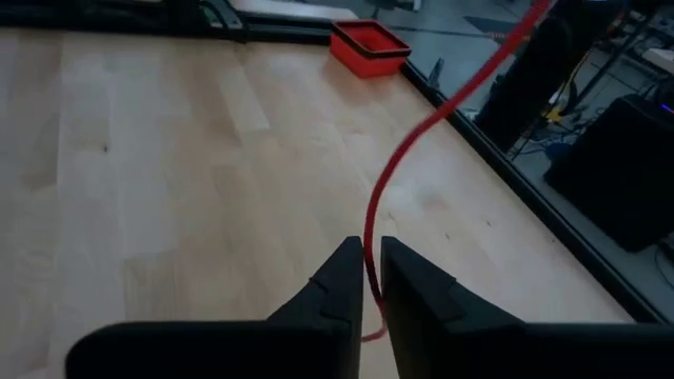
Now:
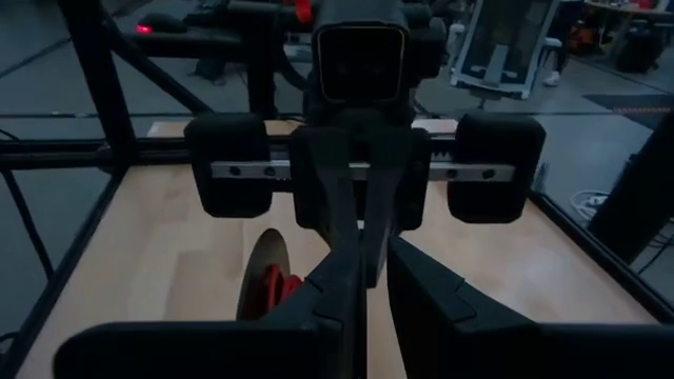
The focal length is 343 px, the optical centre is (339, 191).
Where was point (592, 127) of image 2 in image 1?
[469, 48]
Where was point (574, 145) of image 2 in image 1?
[454, 64]
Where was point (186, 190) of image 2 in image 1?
out of view
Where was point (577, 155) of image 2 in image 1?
[456, 73]
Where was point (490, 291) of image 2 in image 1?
[387, 189]
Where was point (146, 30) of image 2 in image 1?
out of view
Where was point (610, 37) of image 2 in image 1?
out of view
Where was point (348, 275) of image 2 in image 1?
on the gripper
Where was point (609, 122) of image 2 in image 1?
[482, 44]
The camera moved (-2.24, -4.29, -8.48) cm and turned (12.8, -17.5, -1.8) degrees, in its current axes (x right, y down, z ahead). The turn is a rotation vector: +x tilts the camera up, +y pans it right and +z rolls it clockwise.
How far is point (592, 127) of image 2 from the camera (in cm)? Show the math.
In image 1: (469, 48)
Lens distortion: small
Corrected for the turn = (469, 48) rotated by (-12.8, 17.5, 1.8) degrees = (598, 121)
Shift in x = 598 − 592 = 6 px, too small to triangulate
Depth ≈ 307.5 cm
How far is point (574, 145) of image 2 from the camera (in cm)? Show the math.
In image 1: (454, 64)
Lens distortion: small
Corrected for the turn = (454, 64) rotated by (-12.8, 17.5, 1.8) degrees = (580, 138)
Shift in y = 138 − 145 = -7 px, too small to triangulate
Depth ≈ 275.0 cm
